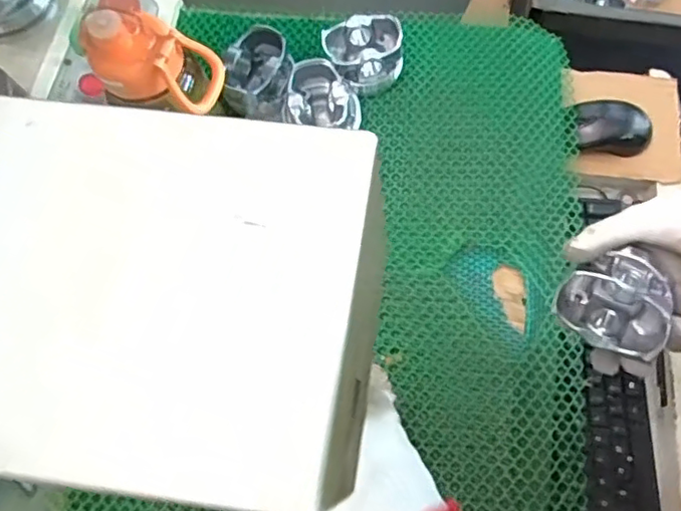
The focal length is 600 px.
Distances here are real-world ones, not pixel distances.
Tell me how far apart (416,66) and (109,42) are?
30.7 cm

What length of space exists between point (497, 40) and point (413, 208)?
221mm

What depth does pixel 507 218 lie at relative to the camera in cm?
56.7

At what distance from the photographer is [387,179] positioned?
1.960ft

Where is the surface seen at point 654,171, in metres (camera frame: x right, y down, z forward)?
(0.344, -0.092, 0.629)

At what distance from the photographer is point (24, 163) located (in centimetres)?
16.8

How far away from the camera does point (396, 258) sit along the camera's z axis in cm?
56.3

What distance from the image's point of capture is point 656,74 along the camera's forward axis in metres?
0.665

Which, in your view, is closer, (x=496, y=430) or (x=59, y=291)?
(x=59, y=291)

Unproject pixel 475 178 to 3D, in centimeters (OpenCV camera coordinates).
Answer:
(13.5, -7.7, 58.7)

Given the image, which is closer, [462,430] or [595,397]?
[462,430]

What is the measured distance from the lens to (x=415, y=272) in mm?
550

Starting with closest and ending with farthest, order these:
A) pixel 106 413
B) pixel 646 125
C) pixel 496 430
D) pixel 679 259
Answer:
pixel 106 413 < pixel 679 259 < pixel 496 430 < pixel 646 125

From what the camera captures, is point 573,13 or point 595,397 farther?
point 573,13

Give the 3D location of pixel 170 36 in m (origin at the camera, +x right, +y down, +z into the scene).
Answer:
(-0.136, -0.176, 0.486)

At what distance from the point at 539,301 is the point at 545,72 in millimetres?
256

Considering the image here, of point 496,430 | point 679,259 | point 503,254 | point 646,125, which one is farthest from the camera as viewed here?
point 646,125

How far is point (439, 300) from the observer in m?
0.536

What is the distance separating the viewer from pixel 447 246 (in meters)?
0.559

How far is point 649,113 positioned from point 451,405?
41.7 cm

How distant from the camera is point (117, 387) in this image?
0.148 metres

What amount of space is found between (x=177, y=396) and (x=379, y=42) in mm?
552

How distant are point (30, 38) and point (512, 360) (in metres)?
0.581
